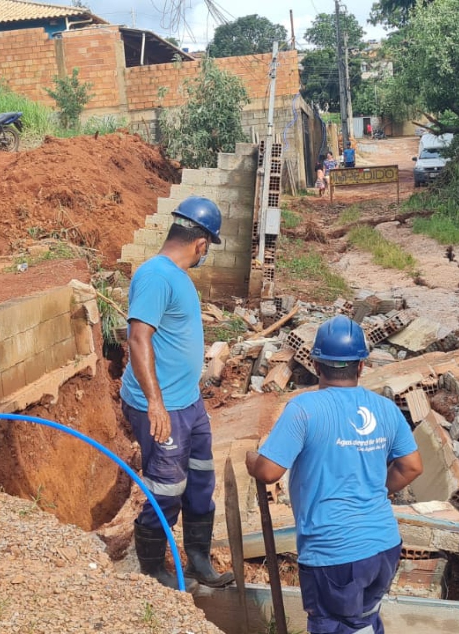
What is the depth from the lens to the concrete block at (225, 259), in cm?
1139.8
